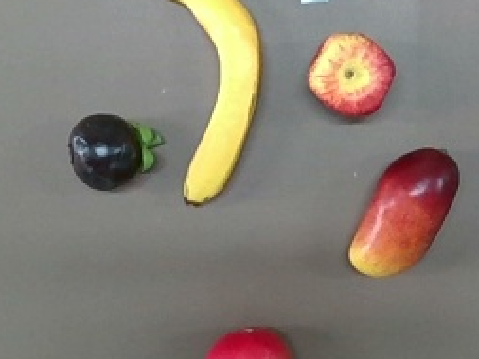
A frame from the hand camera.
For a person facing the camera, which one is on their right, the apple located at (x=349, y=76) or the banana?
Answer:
The banana.
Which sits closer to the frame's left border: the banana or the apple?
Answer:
The banana.
